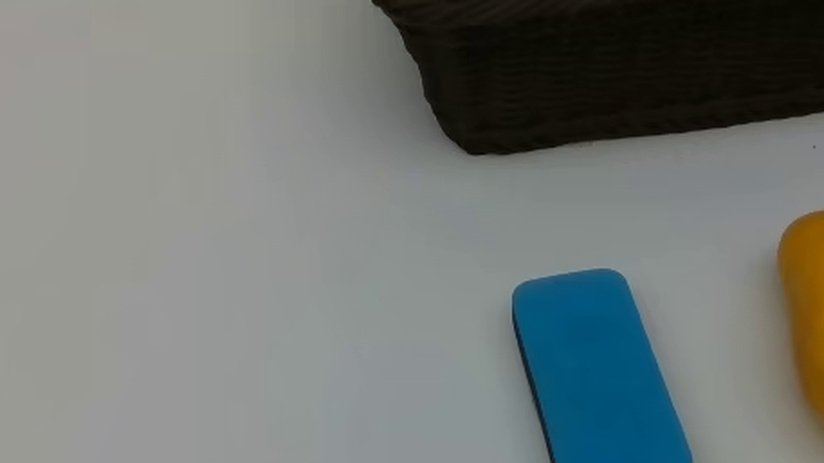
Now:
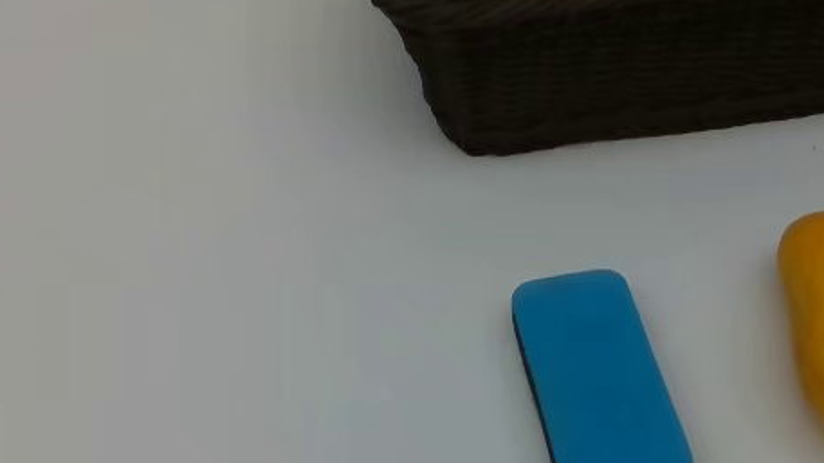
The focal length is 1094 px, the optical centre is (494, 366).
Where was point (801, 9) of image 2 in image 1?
[802, 8]
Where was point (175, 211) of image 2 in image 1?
[175, 210]
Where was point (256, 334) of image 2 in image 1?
[256, 333]
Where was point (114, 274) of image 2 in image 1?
[114, 274]
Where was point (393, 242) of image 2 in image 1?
[394, 241]
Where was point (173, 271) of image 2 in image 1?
[173, 270]
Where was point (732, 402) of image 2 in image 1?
[733, 402]
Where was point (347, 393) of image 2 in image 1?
[347, 393]
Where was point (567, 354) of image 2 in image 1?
[567, 353]
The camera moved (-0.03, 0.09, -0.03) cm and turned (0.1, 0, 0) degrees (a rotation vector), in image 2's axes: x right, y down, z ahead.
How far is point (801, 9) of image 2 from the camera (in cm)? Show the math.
In image 1: (802, 8)
Lens distortion: small
With the camera's turn undone = (802, 8) rotated by (-0.1, 0, 0) degrees = (802, 10)
Parallax in x = 802 - 801 = 1 px, too small to triangulate
Depth by eye ≈ 47.2 cm
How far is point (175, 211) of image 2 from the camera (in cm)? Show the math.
In image 1: (175, 210)
Lens distortion: small
With the camera's turn undone = (175, 210) rotated by (-0.1, 0, 0) degrees = (175, 212)
Parallax in y = 212 - 211 = 1 px, too small to triangulate
Depth by eye ≈ 50.6 cm
